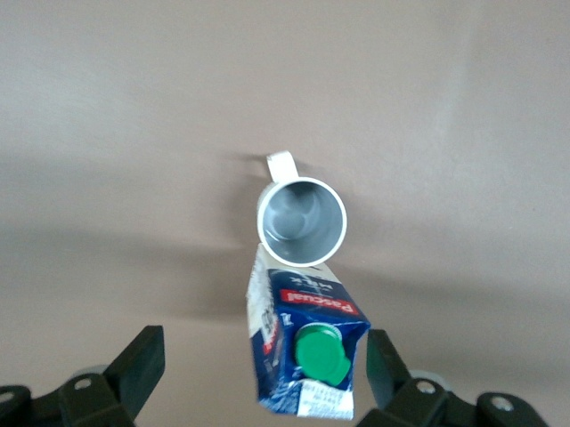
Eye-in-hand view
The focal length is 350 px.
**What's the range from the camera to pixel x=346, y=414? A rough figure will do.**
218 mm.

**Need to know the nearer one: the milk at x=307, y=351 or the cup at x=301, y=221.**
The milk.

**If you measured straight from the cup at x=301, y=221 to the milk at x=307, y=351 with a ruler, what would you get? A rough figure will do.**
215 mm.

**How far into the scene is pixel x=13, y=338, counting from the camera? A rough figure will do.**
394 mm.

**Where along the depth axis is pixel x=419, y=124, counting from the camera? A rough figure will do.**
411 mm.

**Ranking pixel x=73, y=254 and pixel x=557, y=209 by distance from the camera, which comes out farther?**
Pixel x=557, y=209.

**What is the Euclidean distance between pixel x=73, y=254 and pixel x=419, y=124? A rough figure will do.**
430 mm.

